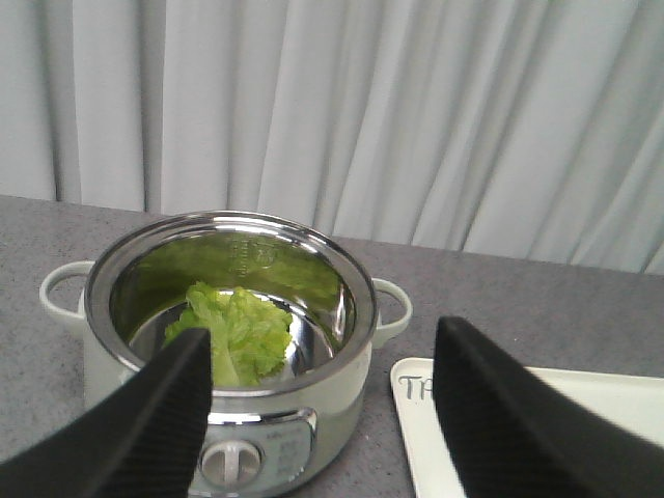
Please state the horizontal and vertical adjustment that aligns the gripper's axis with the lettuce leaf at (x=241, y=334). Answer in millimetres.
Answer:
left by 65; down by 190
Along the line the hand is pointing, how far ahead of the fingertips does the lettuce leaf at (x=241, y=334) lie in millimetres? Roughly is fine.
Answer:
295
